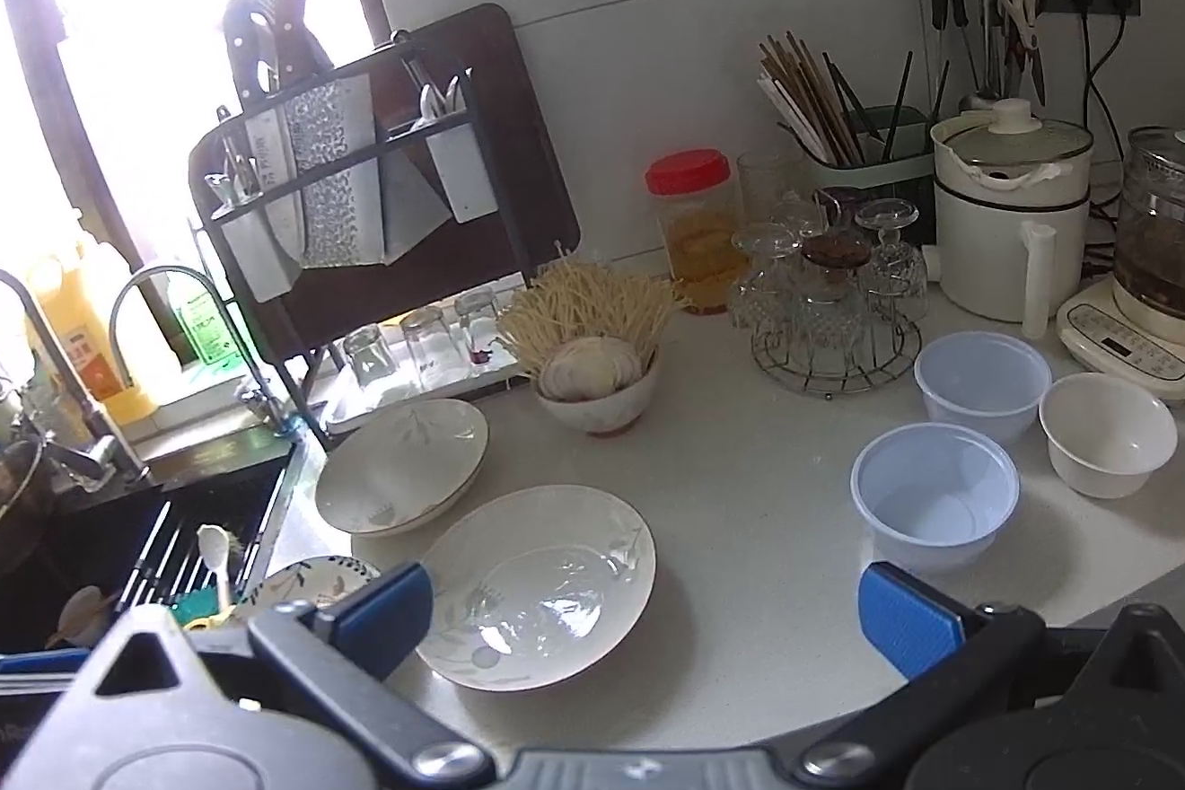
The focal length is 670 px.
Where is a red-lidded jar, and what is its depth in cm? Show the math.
Position in the image: (692, 188)
Opposite edges: (663, 242), (738, 220)
Span in the image = √((738 − 663)² + (242 − 220)²) = 78 px
Real span ≈ 8.6 cm
Distance from the camera = focal length × real span ÷ span in the image = 670 × 8.6 ÷ 78 = 73.9 cm
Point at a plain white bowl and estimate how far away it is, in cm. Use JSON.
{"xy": [932, 487], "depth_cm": 46.7}
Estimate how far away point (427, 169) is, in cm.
57.8
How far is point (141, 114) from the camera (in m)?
0.682
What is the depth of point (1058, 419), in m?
0.456
